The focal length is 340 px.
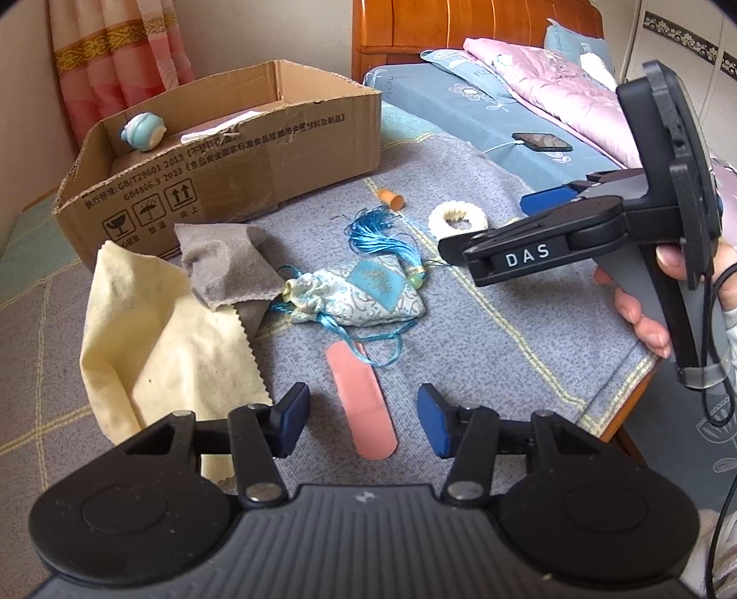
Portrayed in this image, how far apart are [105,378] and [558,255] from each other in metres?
0.229

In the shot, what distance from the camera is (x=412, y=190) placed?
0.916 ft

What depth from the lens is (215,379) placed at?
0.490 feet

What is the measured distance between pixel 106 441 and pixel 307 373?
126mm

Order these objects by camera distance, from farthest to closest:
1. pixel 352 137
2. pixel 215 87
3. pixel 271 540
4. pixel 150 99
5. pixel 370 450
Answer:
pixel 215 87
pixel 150 99
pixel 352 137
pixel 370 450
pixel 271 540

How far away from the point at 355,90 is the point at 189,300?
21.6 centimetres

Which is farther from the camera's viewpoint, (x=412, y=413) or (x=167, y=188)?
(x=167, y=188)

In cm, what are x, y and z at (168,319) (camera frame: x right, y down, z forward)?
(-11.0, 0.5, 17.2)

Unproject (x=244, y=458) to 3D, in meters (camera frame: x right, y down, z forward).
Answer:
(-0.028, 0.034, 0.071)

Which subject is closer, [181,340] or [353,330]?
[181,340]

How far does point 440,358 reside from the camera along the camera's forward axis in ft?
0.591

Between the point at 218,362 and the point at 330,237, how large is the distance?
0.124 meters

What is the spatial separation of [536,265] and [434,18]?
51.89 inches

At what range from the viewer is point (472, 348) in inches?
7.28

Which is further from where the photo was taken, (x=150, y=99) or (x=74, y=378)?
(x=150, y=99)

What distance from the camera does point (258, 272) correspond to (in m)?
0.178

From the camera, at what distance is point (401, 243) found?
22.3cm

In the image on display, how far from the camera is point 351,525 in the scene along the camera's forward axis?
51 mm

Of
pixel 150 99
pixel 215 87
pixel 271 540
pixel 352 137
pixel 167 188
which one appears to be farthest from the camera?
pixel 215 87

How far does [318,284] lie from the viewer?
0.184 meters

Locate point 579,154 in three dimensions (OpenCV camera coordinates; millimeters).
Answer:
(502, -364, 628)

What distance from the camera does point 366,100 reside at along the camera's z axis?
0.734 ft

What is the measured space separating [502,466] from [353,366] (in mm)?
90
